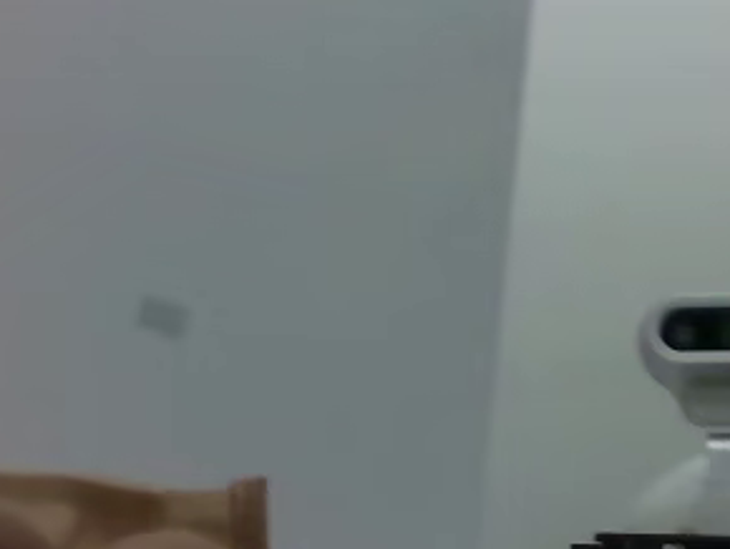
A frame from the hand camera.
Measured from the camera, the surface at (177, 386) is 88.6 centimetres away.
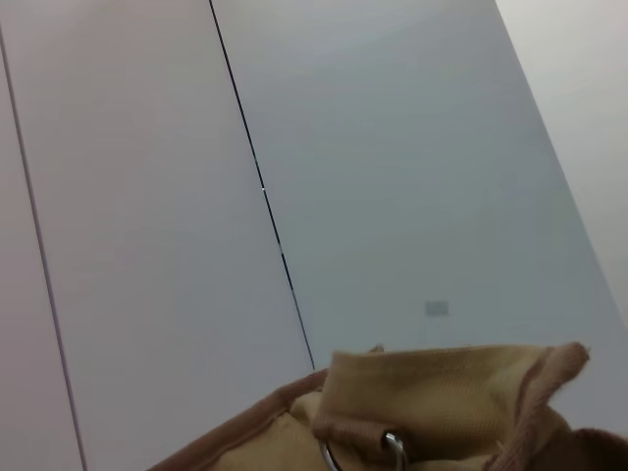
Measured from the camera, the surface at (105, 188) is 64.9 centimetres away.
